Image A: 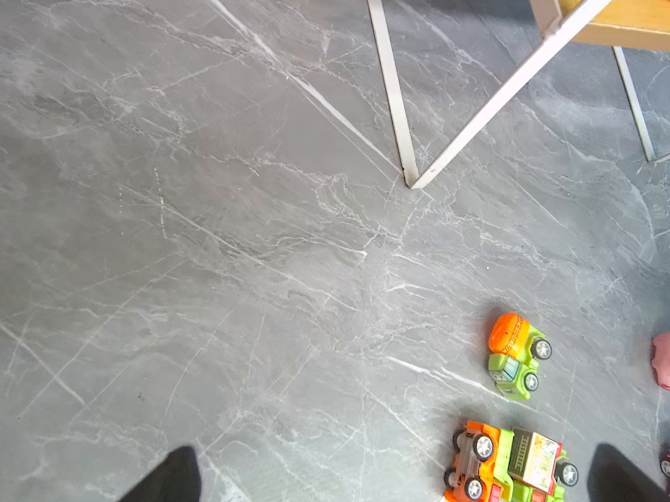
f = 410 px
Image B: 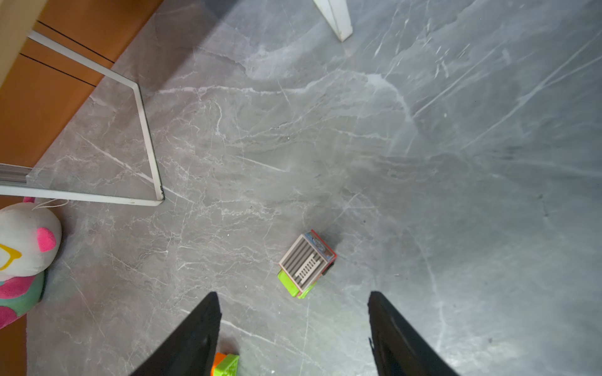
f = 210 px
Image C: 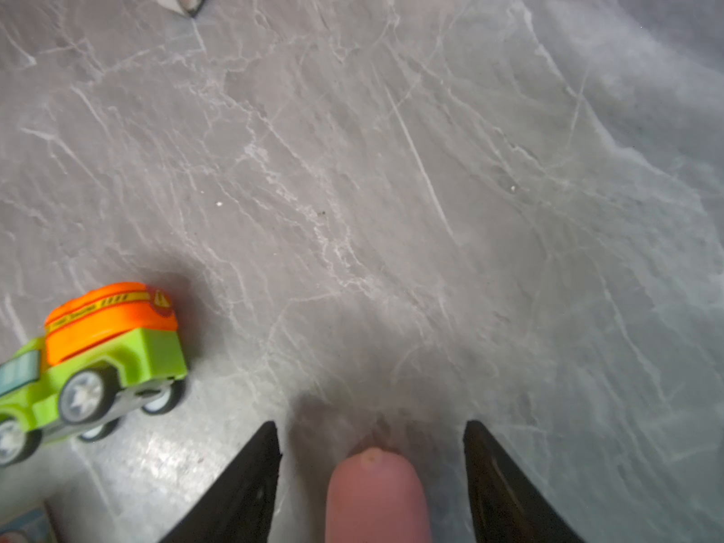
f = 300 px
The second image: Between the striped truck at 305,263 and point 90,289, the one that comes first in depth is the striped truck at 305,263.
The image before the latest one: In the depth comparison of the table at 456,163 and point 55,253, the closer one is the table at 456,163.
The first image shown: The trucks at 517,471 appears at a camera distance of 251 millimeters.
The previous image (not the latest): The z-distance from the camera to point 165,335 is 250 millimeters.
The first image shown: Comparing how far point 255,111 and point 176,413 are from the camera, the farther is point 255,111.
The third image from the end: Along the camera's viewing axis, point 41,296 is 236 millimeters out.
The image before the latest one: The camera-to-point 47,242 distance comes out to 339 millimeters.
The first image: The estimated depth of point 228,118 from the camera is 279 millimeters.
